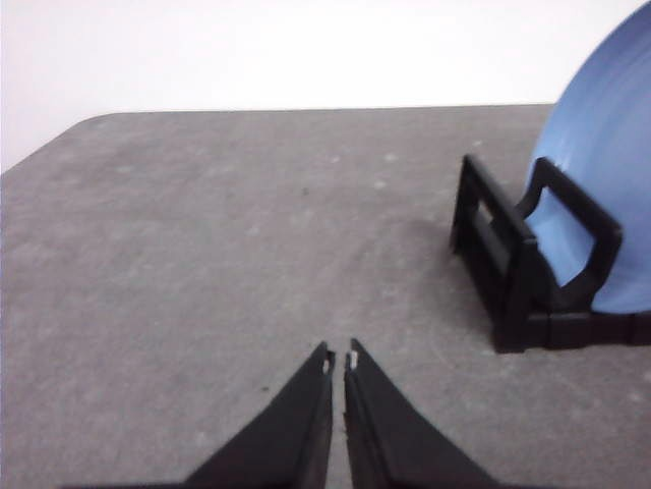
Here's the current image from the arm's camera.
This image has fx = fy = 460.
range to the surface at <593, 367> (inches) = 10.6
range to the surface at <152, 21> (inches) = 25.7
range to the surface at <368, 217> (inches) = 16.7
